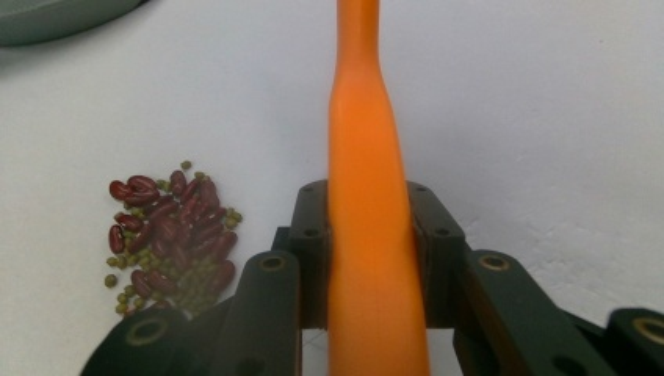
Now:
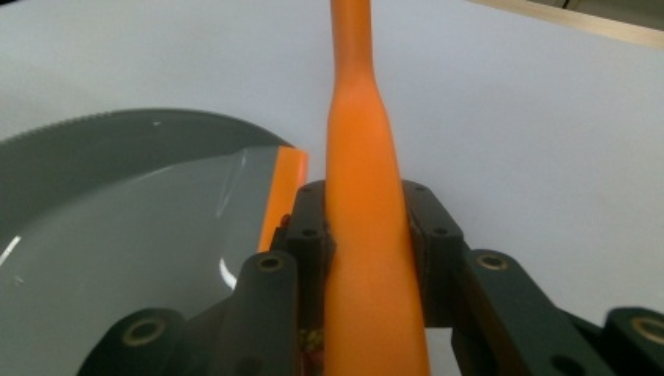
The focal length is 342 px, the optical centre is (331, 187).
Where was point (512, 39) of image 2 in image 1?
out of view
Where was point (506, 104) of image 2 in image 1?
[383, 41]
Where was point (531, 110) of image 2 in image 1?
[407, 46]
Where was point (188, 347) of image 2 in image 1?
on the gripper
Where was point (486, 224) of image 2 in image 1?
[317, 167]
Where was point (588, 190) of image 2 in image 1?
[431, 128]
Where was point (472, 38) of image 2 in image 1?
out of view
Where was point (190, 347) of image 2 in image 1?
on the gripper
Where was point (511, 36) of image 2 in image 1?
out of view
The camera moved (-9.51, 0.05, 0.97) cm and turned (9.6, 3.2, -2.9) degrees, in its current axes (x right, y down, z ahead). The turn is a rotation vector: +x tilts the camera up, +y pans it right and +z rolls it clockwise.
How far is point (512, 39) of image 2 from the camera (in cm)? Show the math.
In image 1: out of view, so can't triangulate
Estimated depth ≈ 29.2 cm
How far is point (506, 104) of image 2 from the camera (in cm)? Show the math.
In image 1: (383, 41)
Lens distortion: small
With the camera's turn undone = (383, 41) rotated by (-9.6, -3.2, 2.9) degrees = (367, 108)
Shift in x = 367 - 506 = -139 px
Pixels from centre = 367 - 331 = 36 px
Depth = (focal length * move right - pixels from centre * move ahead) / shift = (342 * (-9.51) - 36 * 0.97) / (-139) = (-3252.42 - 34.92) / (-139) = -3287.34 / (-139) = 23.6 cm
